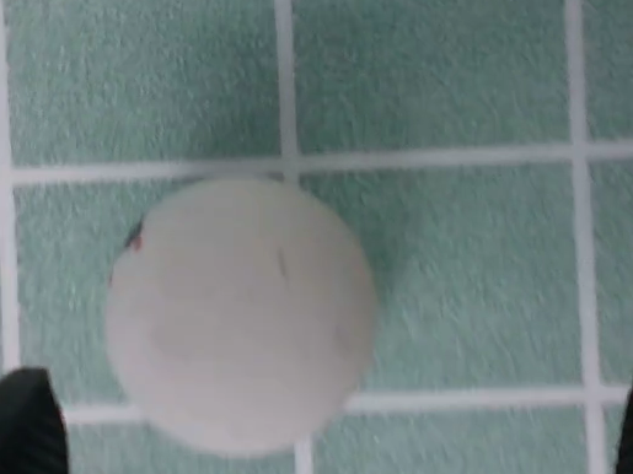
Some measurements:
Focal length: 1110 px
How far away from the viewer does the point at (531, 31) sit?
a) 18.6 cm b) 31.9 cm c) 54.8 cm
a
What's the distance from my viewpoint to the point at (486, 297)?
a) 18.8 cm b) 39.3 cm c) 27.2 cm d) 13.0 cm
a
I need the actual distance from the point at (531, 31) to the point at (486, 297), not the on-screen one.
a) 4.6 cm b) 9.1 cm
a
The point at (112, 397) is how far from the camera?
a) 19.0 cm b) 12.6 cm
a
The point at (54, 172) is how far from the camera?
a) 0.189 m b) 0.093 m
a
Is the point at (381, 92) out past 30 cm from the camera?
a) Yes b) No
b
